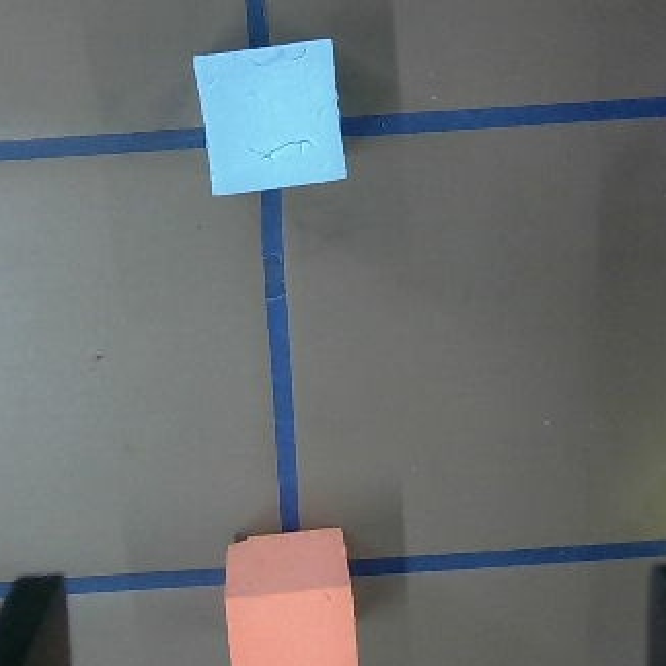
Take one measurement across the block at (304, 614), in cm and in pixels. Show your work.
True size ≈ 5.9 cm
Endpoints: (229, 623), (351, 610)
Size in pixels = √((351 - 229)² + (623 - 610)²) = 123 px
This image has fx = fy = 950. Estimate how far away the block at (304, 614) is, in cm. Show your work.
Distance from the camera = focal length × true size / size in pixels = 950 × 5.9 / 123 = 45.6 cm
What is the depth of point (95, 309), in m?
0.483
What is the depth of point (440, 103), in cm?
46.4
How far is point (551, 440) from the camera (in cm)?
50.0
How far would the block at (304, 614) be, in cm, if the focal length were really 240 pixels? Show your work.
Distance from the camera = focal length × true size / size in pixels = 240 × 5.9 / 123 = 11.5 cm
